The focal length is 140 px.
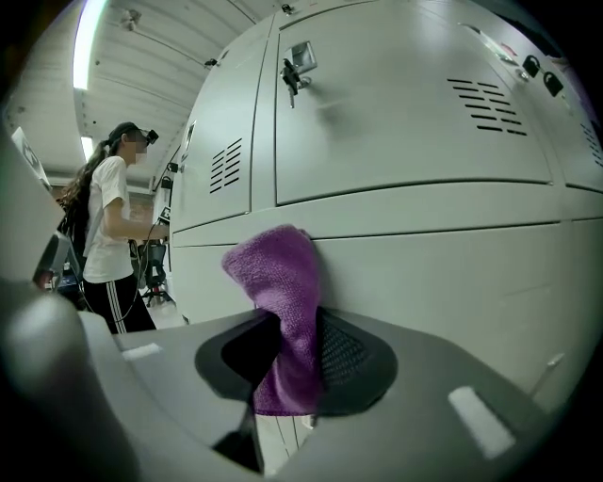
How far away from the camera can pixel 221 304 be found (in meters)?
0.16

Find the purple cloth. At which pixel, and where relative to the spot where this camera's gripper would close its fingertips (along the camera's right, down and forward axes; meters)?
(281,283), offset (-0.005, -0.025, -0.021)

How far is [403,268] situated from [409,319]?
0.04 meters

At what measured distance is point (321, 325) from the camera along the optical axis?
8.4 cm

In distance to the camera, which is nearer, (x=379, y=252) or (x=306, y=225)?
(x=379, y=252)

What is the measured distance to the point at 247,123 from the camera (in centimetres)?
14.7

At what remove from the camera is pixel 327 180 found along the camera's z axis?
0.10 m

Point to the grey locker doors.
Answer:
(415,123)

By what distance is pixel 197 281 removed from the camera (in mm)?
195

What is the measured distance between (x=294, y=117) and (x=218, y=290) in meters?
0.22

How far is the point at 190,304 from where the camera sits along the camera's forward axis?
216 mm

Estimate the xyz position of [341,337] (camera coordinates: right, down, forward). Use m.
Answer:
(0.022, 0.054, 0.067)

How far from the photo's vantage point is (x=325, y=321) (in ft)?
0.27

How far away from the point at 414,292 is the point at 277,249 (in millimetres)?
95

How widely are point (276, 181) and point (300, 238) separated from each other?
0.196 ft

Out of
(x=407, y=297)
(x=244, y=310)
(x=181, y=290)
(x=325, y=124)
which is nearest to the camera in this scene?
(x=407, y=297)

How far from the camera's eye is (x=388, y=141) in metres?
0.08

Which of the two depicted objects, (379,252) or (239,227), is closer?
(379,252)

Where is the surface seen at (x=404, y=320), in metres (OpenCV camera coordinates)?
(0.071, 0.056, 0.076)
